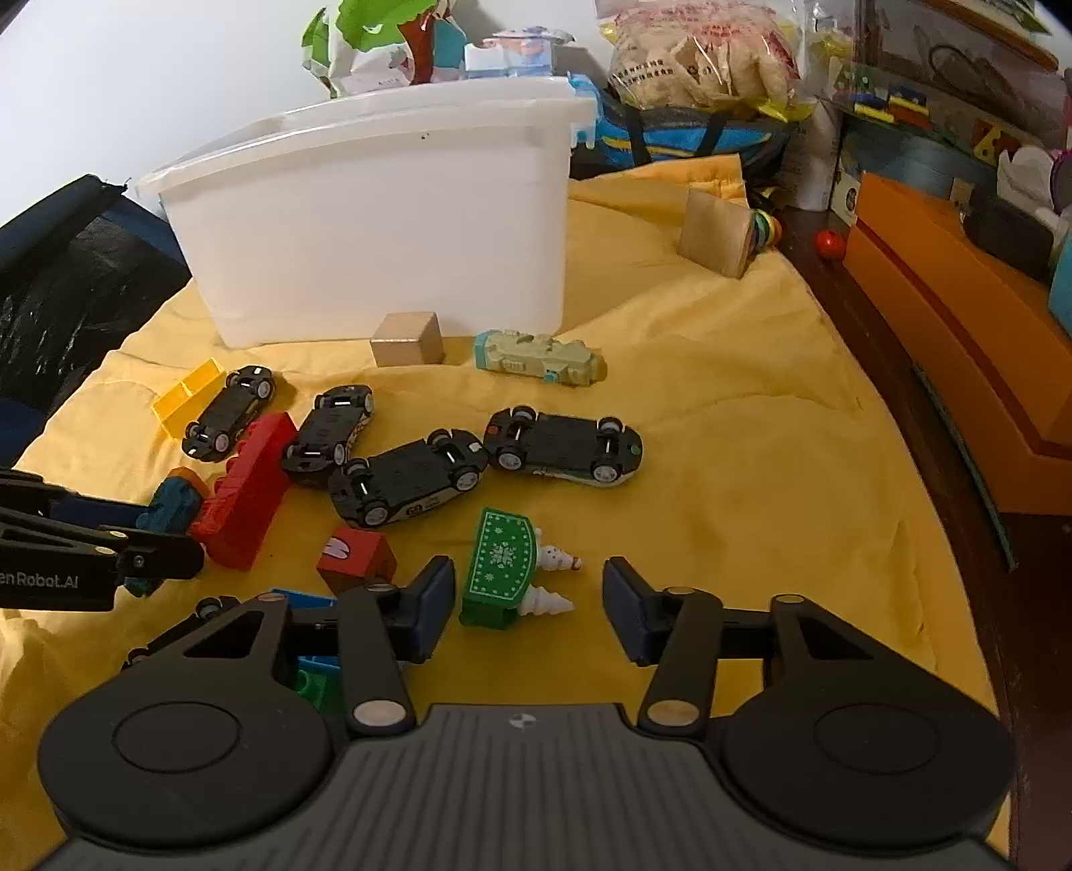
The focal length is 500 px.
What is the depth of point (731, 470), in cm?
20.2
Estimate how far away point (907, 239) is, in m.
0.286
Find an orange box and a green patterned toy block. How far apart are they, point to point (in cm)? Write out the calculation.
Orange box: pixel (952, 322), depth ≈ 23.9 cm
Green patterned toy block: pixel (498, 567), depth ≈ 15.3 cm
Gap across the image ≈ 31.8 cm
Depth gap = 23.9 − 15.3 = 8.6 cm
Distance = √(gap across the image² + depth gap²) = √(31.8² + 8.6²) = 32.9 cm
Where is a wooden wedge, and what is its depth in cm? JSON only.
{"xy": [717, 231], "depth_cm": 34.2}
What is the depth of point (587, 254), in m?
0.371
